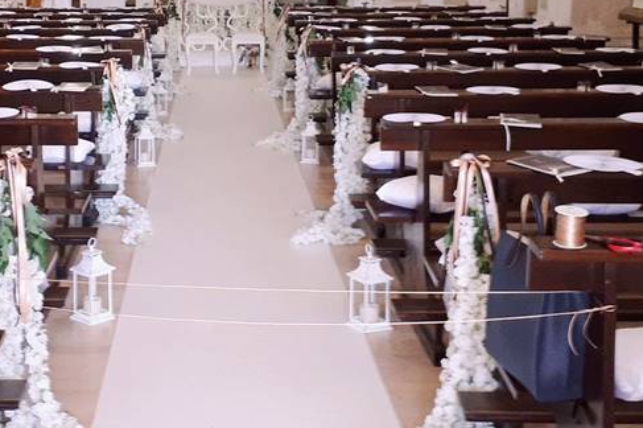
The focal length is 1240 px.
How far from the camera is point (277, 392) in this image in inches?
169

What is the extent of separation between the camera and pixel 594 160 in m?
4.06

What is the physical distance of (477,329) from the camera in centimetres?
359

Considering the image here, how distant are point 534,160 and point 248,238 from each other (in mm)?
2704

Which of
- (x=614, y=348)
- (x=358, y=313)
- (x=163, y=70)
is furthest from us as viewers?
(x=163, y=70)

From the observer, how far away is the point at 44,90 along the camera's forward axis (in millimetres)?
5768

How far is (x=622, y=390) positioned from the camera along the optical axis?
10.2ft

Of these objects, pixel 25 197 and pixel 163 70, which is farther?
pixel 163 70

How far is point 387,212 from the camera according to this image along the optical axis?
17.6 feet

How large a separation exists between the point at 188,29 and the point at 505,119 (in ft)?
35.0

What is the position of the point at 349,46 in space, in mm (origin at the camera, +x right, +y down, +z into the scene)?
(188, -1125, 8382)

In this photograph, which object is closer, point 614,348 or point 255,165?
point 614,348

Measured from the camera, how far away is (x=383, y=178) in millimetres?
6194

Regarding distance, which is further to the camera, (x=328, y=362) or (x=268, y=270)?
(x=268, y=270)

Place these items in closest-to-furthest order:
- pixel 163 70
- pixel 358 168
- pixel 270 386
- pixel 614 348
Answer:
1. pixel 614 348
2. pixel 270 386
3. pixel 358 168
4. pixel 163 70

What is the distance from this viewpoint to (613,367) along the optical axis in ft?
9.74

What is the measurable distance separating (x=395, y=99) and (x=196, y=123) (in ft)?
15.3

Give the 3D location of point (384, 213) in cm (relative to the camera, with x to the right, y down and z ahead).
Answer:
(27, 0, 534)

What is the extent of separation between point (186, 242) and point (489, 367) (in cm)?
292

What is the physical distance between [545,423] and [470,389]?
0.26m

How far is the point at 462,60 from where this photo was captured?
7.76 metres

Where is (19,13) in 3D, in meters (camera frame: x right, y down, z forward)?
(-2.95, -1.95, 11.89)

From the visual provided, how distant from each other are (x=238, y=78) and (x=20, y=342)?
9696 mm
